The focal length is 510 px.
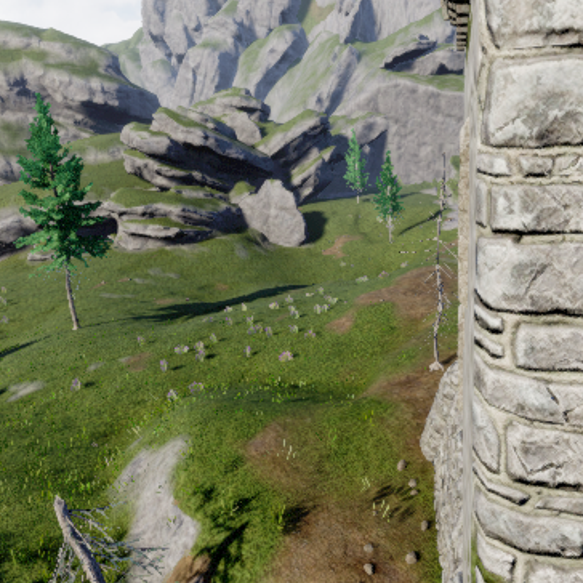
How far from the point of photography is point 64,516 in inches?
451

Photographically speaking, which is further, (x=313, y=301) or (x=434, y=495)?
(x=313, y=301)

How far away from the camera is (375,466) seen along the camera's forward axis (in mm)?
16048

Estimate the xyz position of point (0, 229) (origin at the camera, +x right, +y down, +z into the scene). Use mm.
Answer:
(-32347, -7371, 60941)

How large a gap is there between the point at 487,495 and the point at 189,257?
54.8m

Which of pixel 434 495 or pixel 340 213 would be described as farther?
pixel 340 213

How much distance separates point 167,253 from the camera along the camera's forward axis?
58042 millimetres

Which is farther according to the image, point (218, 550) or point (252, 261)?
point (252, 261)

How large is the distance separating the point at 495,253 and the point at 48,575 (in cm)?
1665

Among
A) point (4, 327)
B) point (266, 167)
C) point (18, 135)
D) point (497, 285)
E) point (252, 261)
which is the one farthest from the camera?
point (18, 135)

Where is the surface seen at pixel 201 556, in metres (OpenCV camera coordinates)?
(-2.20, 6.64, 14.26)

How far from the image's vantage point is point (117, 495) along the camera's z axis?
18632 mm

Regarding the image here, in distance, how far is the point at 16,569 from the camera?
648 inches

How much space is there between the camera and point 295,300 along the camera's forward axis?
38329 mm

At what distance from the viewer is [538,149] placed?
323cm

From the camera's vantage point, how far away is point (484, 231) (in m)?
3.77

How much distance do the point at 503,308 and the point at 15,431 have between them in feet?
80.7

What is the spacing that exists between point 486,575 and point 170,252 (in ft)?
184

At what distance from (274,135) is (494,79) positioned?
72.1 metres

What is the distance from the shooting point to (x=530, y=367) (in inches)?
149

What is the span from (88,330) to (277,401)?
19.9 metres

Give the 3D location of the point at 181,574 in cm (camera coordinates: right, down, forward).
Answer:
(-267, 704, 1429)

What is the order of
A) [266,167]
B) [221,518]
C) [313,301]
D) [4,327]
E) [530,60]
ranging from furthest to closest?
[266,167] → [4,327] → [313,301] → [221,518] → [530,60]
